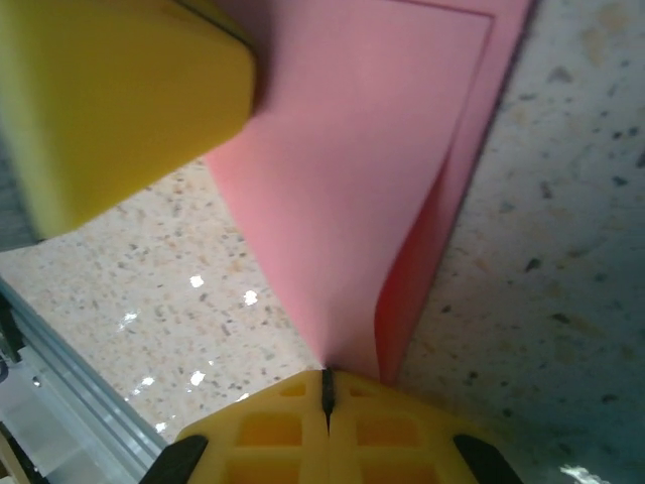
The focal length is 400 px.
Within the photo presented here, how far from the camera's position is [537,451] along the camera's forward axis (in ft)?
0.226

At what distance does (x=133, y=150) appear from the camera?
57 mm

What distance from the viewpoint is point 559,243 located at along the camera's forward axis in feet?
0.177

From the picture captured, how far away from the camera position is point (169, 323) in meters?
0.139

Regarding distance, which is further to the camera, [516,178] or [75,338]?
[75,338]

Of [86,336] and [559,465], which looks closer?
[559,465]

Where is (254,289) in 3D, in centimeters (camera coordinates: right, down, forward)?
(-1.8, 1.1, 10.1)

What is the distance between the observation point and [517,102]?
0.166 feet

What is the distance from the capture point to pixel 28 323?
28.3 cm

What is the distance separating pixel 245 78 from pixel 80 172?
3.0 centimetres

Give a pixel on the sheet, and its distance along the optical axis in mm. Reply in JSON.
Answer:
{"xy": [353, 152], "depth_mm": 68}

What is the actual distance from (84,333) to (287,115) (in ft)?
0.643

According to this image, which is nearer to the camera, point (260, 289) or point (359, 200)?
point (359, 200)

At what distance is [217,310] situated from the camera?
0.380 ft

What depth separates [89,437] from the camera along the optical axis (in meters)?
0.302

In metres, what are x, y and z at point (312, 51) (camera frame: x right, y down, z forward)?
(-0.002, -0.032, 0.065)

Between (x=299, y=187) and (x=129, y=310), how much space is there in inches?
4.50

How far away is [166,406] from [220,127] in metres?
0.151
